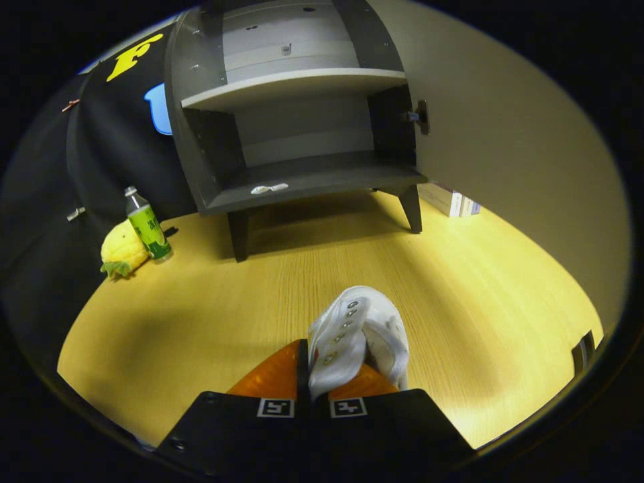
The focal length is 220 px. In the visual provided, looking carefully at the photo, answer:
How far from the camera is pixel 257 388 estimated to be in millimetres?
77

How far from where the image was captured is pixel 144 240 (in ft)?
1.174

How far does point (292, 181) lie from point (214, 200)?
12.9 centimetres

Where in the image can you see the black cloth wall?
(101, 153)

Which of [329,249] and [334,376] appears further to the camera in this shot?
[329,249]

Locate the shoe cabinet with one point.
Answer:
(296, 120)

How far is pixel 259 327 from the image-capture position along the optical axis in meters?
0.237

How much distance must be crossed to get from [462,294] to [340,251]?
0.201 metres

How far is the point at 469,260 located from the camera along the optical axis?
286 mm

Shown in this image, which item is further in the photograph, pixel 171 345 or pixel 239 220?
pixel 239 220

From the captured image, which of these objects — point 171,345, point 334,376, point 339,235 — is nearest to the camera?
point 334,376

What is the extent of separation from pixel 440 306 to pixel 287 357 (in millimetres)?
198

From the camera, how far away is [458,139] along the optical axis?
0.593 feet

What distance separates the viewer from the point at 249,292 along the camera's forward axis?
29.2 cm

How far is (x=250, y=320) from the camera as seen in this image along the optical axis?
0.247 m

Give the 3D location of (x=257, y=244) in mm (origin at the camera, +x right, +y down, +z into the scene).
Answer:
(-122, 6, 402)

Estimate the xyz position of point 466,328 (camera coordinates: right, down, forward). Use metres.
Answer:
(0.164, 0.109, 0.189)

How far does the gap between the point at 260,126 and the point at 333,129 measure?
0.599 feet

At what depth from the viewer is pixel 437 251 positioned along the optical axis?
0.318m
